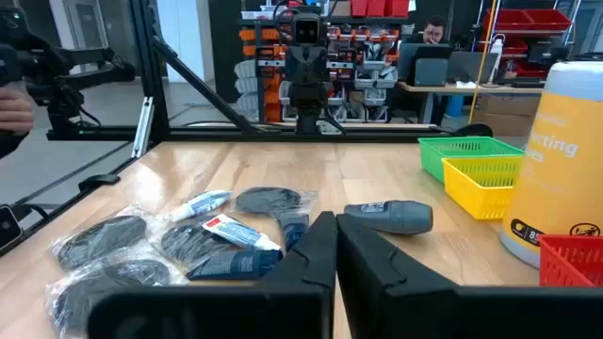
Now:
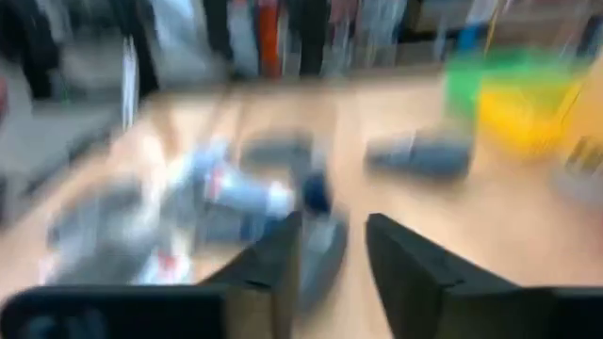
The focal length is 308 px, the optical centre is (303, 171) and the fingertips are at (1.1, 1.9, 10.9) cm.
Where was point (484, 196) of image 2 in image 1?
[443, 251]
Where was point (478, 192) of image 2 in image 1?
[438, 247]
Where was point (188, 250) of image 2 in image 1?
[185, 280]
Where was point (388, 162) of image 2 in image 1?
[365, 217]
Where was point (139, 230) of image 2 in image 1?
[141, 257]
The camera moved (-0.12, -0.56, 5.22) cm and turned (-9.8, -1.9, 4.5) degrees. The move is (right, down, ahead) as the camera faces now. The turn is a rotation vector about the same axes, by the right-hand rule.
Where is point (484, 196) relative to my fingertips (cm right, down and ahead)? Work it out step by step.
Match in image 1: (443, 251)
Lens distortion: small
With the camera's turn undone = (443, 251) rotated by (9.8, 1.9, -4.5) degrees = (455, 186)
Shift in x = 455 - 484 = -29 px
Pixels from centre = 455 - 303 = 152 px
Depth = (focal length * move right - pixels from centre * move ahead) / shift = (308 * (-0.12) - 152 * 5.22) / (-29) = (-36.96 - 793.44) / (-29) = -830.4 / (-29) = 28.6 cm
Right of the camera: about 17.0 cm
Down from the camera: about 2.3 cm
From the fingertips = (right, down, depth) - fingertips = (17.0, 2.3, 28.6) - (1.1, 1.9, 10.9) = (15.9, 0.4, 17.7) cm
Between the fingers? no
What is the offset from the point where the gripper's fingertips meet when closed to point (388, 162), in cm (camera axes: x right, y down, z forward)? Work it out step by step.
Match in image 1: (365, 217)
Lens distortion: small
With the camera's turn undone = (365, 217) rotated by (9.8, 1.9, -4.5) degrees = (376, 159)
Shift in x = 376 - 388 = -12 px
Pixels from centre = 376 - 303 = 73 px
Depth = (focal length * move right - pixels from centre * move ahead) / shift = (308 * (-0.12) - 73 * 5.22) / (-12) = (-36.96 - 381.06) / (-12) = -418.02 / (-12) = 34.8 cm
Right of the camera = (x - centre x) * depth / focal length = (388 - 303) * 34.8 / 308 = 9.6 cm
Down from the camera = (y - centre y) * depth / focal length = (162 - 171) * 34.8 / 308 = -1.0 cm
From the fingertips = (right, down, depth) - fingertips = (9.6, -1.0, 34.8) - (1.1, 1.9, 10.9) = (8.5, -2.9, 23.9) cm
Between the fingers? no
